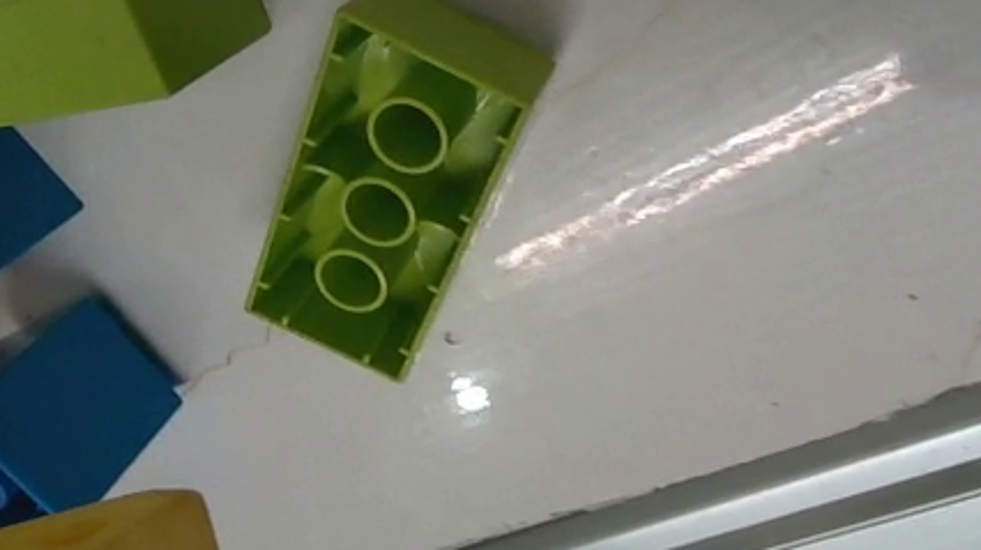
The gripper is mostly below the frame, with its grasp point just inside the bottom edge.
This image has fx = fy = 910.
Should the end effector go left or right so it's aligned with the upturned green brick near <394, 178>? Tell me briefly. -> Left, that's it.
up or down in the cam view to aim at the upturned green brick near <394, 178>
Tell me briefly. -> The answer is up.
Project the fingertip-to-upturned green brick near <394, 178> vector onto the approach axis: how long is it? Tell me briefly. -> About 2.6 inches, forward only.
